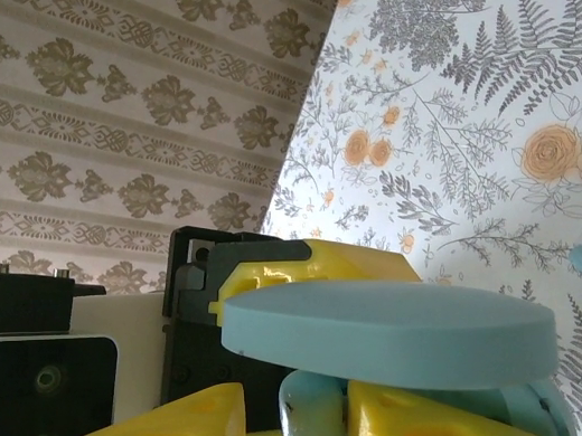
[request] Compute the depth of the point at [495, 322] in camera coordinates.
[reply] 5.6 cm
[request] Depth of the point at [541, 138] from the viewer?
[reply] 31.9 cm
[request] Less than 20 cm between the lens and the point at [6, 406]? Write 1 for yes and 0 for no.
[reply] 1
[request] What's the camera depth reading for the point at [435, 373]?
[reply] 5.4 cm
